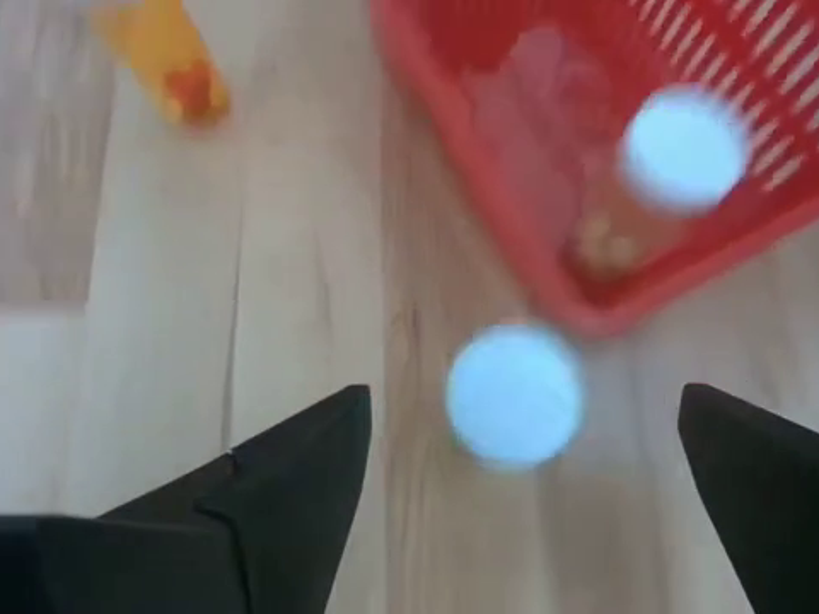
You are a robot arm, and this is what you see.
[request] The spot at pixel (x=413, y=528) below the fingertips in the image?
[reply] yes
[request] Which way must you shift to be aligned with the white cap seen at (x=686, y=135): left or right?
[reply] right
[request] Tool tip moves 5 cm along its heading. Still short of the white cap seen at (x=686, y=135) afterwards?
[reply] no
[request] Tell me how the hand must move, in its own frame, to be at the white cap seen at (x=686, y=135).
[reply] 3.5 cm right; 4.9 cm up; 3.0 cm forward
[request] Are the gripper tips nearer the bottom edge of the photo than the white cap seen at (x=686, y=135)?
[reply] yes
